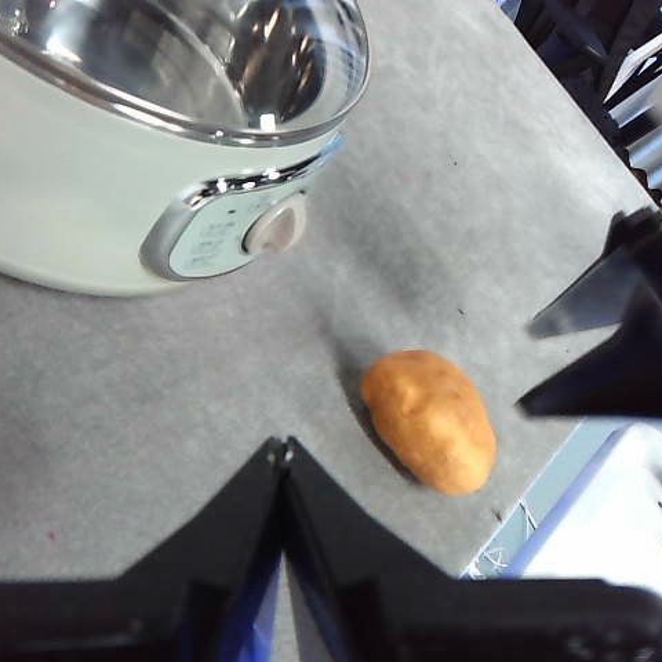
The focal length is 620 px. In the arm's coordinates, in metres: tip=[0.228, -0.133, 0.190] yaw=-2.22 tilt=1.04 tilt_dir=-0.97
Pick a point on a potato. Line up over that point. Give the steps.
Potato: at (432, 421)
Spot straight below the gripper: (71, 633)
Offset right in the picture ~ 0.173 m
Offset up in the picture ~ 0.116 m
Picture right, in the arm's axes = (cos(yaw), sin(yaw)) = (cos(-2.22), sin(-2.22)) = (-0.605, -0.797)
Picture up, in the arm's axes = (-sin(yaw), cos(yaw)) = (0.797, -0.605)
Move = offset right * picture right + offset up * picture up = 0.173 * (-0.605, -0.797) + 0.116 * (0.797, -0.605) = (-0.012, -0.208) m
New position = tip + move = (0.228, -0.133) + (-0.012, -0.208) = (0.216, -0.341) m
Length of the move = sqrt((-0.012)**2 + (-0.208)**2) = 0.208 m
Lined up before moving (within 0.02 m)? 0.208 >= 0.02, so no
